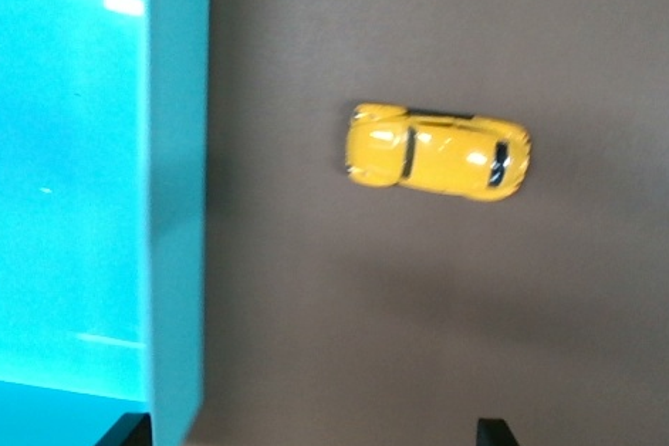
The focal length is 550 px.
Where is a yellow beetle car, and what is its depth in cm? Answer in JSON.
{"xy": [473, 156], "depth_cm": 30.4}
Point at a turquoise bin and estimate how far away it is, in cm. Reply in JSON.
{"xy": [50, 13], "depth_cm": 33.6}
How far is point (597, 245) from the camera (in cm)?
34.0
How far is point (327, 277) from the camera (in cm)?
36.5
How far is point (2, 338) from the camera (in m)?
0.404
